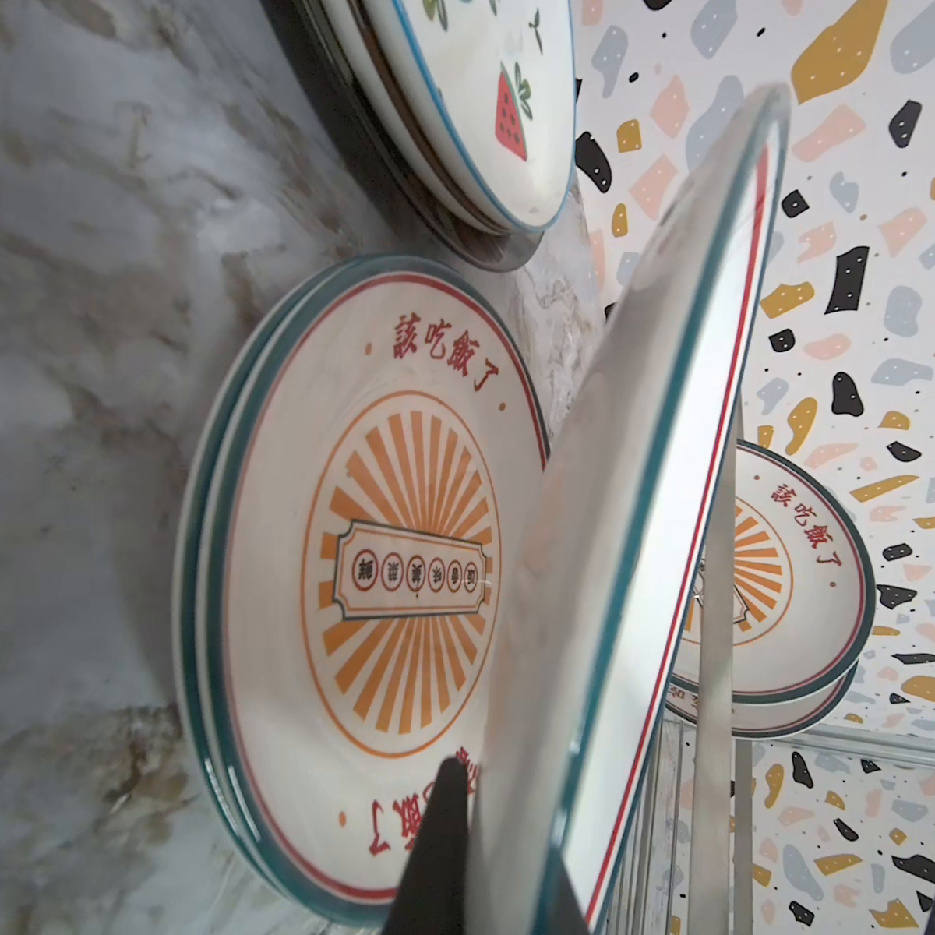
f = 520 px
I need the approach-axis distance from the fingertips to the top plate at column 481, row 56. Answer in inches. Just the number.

7.9

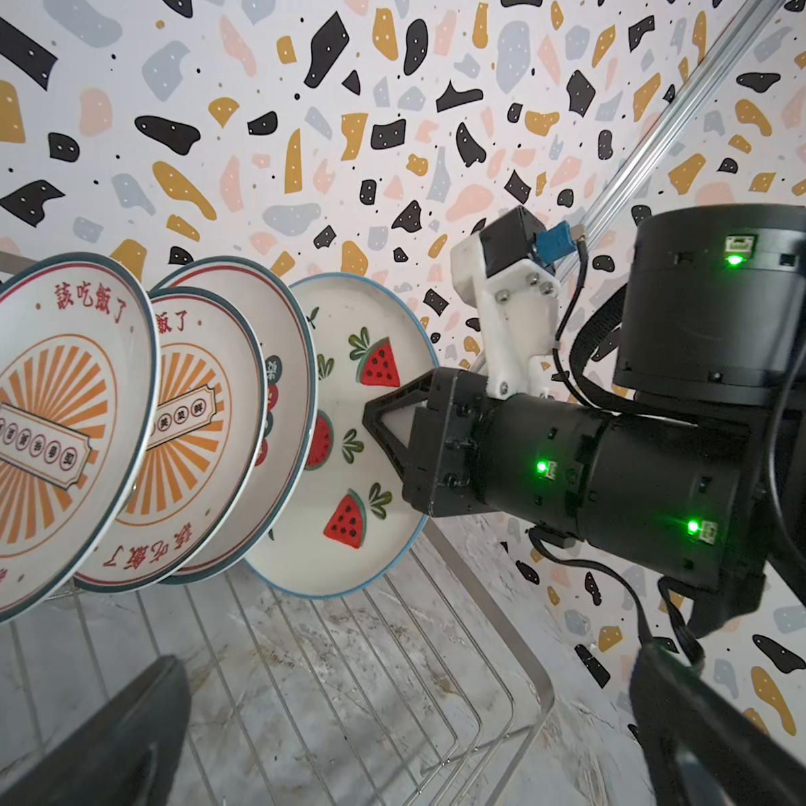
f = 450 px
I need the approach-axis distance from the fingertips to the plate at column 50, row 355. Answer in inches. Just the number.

7.1

